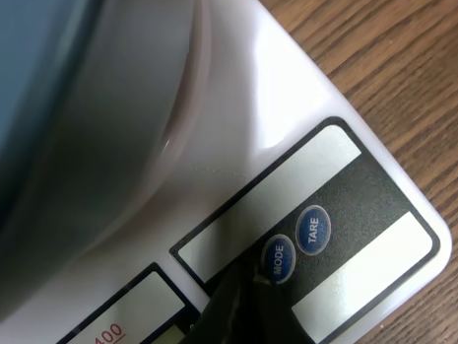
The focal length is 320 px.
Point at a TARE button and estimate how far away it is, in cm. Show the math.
Location: (314, 220)
Endpoints: (313, 205), (313, 254)
Apparent size = 254 - 205 = 49 px
Real size ≈ 1.6 cm
Depth = focal length × real size / apparent size = 320 × 1.6 / 49 = 10.4 cm
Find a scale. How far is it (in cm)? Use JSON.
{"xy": [288, 192], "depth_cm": 10.1}
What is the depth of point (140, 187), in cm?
10.2
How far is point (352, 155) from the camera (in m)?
0.101
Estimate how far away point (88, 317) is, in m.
0.103
